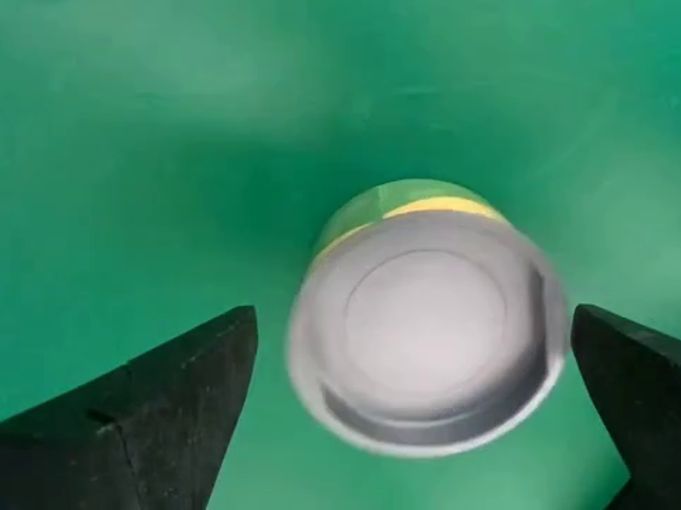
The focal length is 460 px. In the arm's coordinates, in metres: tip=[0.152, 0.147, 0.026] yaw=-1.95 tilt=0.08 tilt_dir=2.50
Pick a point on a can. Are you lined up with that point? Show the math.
Can: at (427, 339)
Going straight down, the gripper lands at: (427, 326)
Offset right in the image ≈ 0.001 m
Offset up in the image ≈ -0.004 m
Image right, in the arm's axes = (cos(yaw), sin(yaw)) = (cos(-1.95), sin(-1.95)) = (-0.370, -0.929)
Image up, in the arm's axes = (-sin(yaw), cos(yaw)) = (0.929, -0.370)
Move = offset right × image right + offset up × image up = 0.001 × (-0.370, -0.929) + (-0.004) × (0.929, -0.370) = (-0.004, 0.001) m
Goal = tip + move = (0.152, 0.147) + (-0.004, 0.001) = (0.148, 0.148) m
Length of the move = √((-0.004)² + 0.001²) = 0.004 m
Lined up (within 0.02 m)? 0.004 < 0.02, so yes
